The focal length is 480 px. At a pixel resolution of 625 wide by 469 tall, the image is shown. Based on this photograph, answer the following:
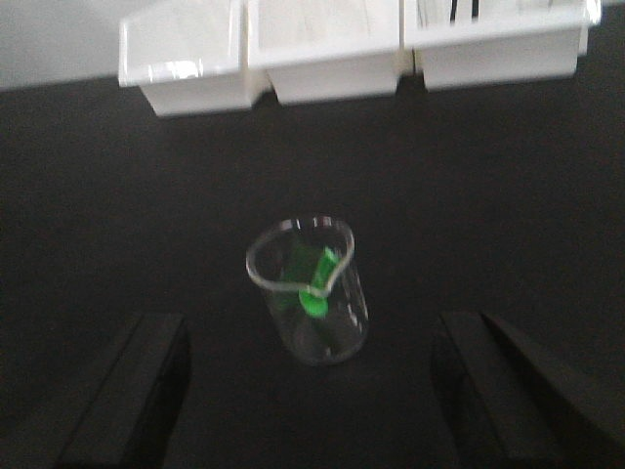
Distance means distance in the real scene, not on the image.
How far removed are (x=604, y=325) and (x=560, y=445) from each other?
0.18 metres

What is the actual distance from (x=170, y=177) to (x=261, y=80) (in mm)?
171

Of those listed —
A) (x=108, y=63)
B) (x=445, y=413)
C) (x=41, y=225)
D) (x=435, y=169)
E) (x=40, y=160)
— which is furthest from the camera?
(x=108, y=63)

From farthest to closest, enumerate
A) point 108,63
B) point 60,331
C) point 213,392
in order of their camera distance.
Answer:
point 108,63
point 60,331
point 213,392

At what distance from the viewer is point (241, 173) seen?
42.2cm

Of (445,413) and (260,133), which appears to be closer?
(445,413)

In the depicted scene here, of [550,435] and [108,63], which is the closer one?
[550,435]

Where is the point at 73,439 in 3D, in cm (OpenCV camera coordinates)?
(-3.4, 3.2, 7.0)

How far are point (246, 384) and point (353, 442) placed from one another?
0.205ft

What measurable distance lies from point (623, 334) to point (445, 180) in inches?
6.08

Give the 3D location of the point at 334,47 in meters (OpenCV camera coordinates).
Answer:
(0.021, -0.160, 0.452)

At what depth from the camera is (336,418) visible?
0.21 m

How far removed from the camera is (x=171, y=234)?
370mm

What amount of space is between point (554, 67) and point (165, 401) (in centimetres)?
44.0

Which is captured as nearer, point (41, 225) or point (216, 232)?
point (216, 232)

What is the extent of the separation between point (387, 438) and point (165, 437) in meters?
0.13

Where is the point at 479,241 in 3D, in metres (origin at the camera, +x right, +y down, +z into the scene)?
(0.097, 0.014, 0.283)

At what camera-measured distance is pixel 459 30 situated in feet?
1.35

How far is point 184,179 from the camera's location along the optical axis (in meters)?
0.44

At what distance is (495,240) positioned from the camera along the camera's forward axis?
28.1 cm

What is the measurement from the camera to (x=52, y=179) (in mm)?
510

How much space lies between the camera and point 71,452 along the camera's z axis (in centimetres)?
6.7

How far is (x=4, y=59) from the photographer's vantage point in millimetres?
863
